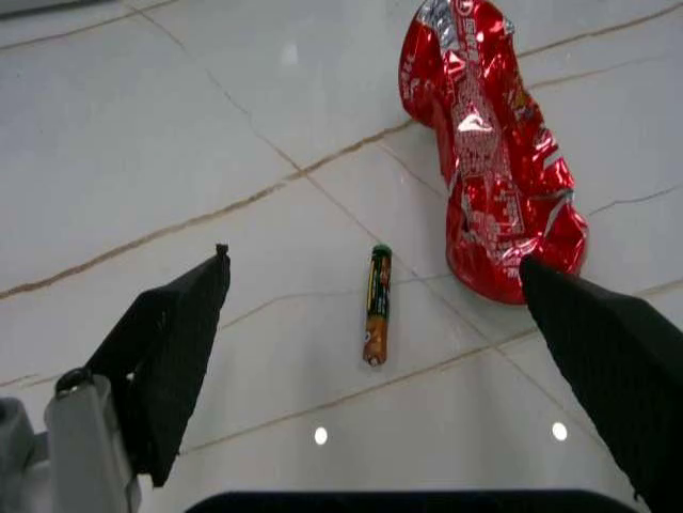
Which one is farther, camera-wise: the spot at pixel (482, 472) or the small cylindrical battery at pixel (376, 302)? The small cylindrical battery at pixel (376, 302).
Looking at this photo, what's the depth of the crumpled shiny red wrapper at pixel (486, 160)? Approximately 13.6 cm.
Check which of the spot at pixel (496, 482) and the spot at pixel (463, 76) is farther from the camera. The spot at pixel (463, 76).
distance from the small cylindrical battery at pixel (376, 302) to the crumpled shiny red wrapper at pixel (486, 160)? Approximately 6.1 cm.
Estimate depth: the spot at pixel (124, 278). Approximately 17.9 cm.
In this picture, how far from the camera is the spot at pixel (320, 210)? Approximately 18.3 cm.
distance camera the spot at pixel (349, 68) Approximately 24.7 cm.
